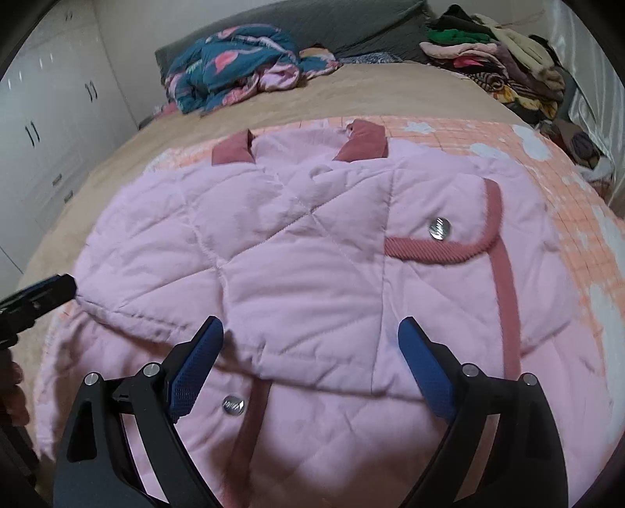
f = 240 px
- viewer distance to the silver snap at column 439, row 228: 12.2 cm.
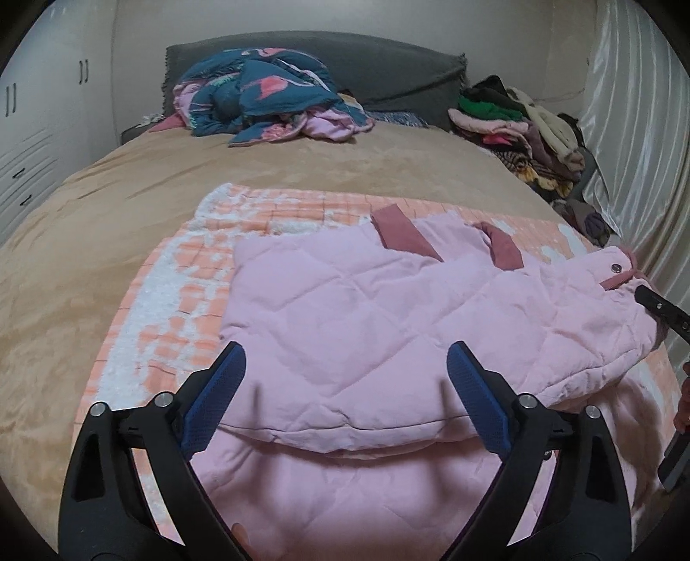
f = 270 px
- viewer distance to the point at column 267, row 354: 15.9 cm.
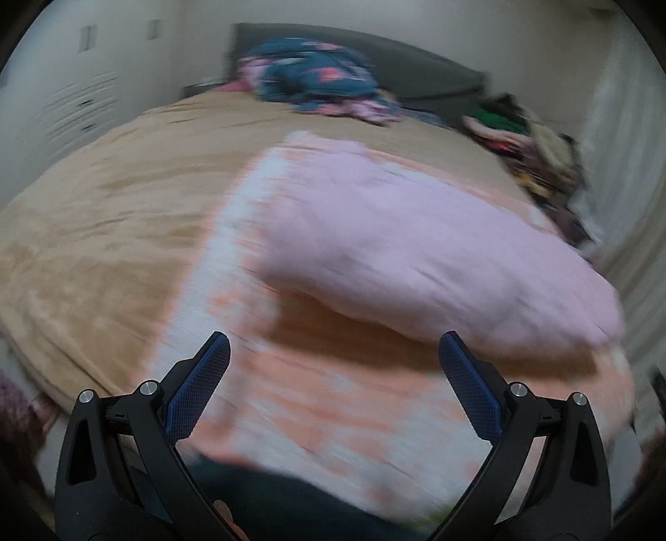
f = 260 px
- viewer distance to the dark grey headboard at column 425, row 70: 150.3 cm.
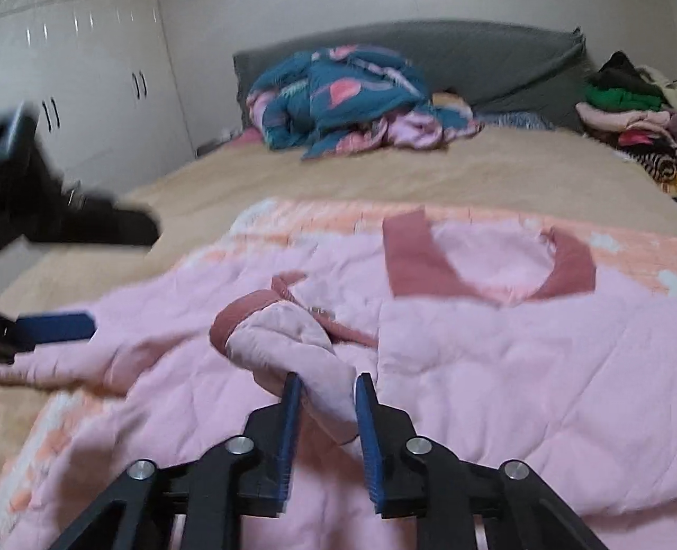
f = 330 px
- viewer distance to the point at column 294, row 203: 60.6 cm.
